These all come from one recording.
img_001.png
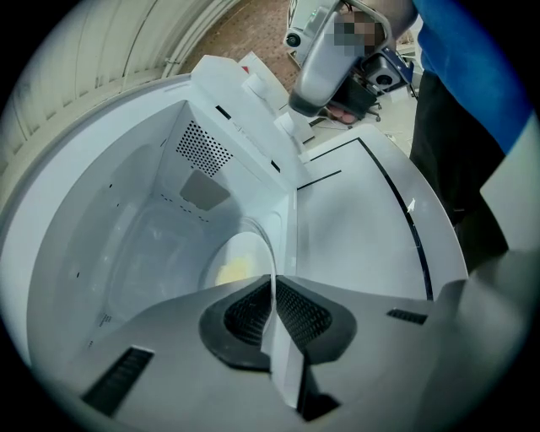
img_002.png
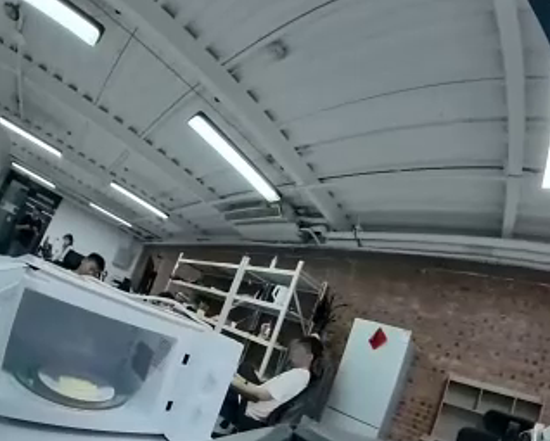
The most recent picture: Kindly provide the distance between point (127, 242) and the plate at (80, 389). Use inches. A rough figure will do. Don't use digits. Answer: Two hundred two inches
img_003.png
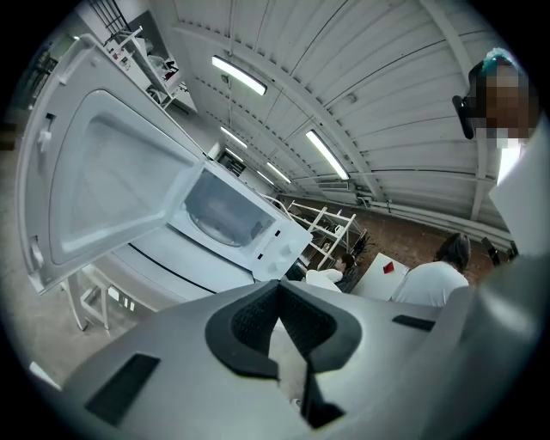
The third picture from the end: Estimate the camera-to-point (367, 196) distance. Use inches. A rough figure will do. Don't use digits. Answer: Six inches
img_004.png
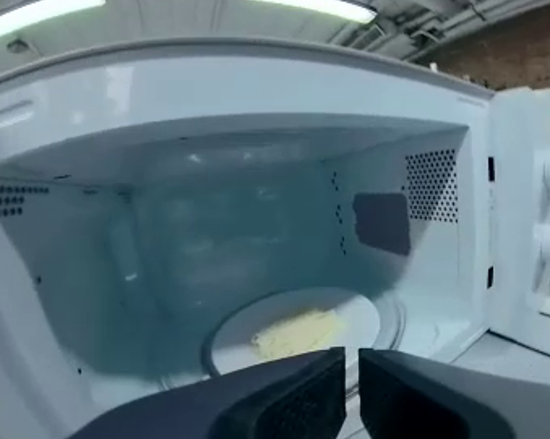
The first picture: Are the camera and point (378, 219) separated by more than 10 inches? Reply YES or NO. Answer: NO
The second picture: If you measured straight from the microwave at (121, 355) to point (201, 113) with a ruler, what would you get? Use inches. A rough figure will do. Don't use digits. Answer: Eighty-two inches
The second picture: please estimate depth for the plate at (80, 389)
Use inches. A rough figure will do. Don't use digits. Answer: Fourteen inches
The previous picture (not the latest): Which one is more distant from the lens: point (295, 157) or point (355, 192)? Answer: Point (295, 157)
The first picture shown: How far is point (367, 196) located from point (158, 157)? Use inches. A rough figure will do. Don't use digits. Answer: Twelve inches
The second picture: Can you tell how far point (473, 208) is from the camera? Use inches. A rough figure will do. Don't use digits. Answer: Eighty-eight inches
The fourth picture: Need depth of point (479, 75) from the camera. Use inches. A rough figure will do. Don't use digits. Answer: Sixty-nine inches
